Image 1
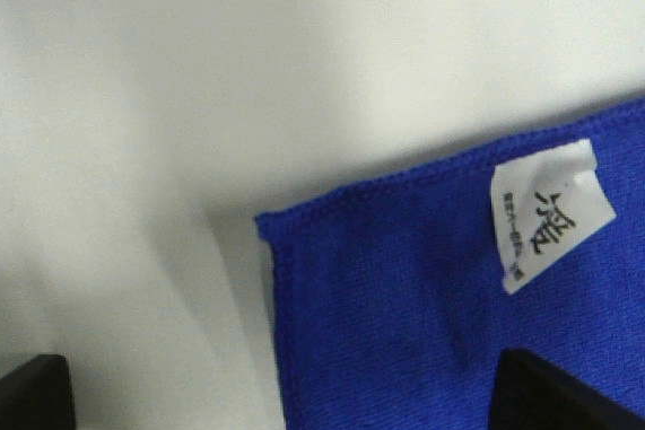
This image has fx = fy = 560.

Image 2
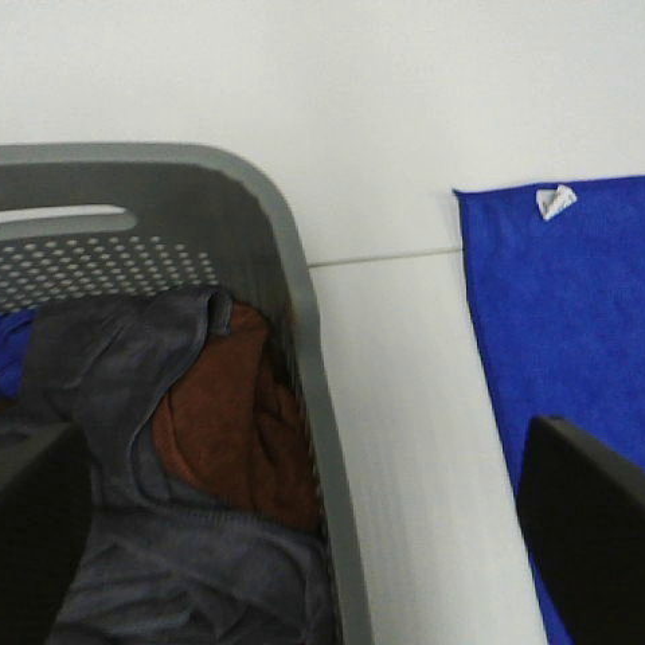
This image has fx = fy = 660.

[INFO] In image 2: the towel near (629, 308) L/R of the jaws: right
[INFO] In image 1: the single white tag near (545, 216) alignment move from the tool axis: right by 58 mm; up by 35 mm
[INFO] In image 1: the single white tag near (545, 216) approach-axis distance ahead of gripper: 14 mm
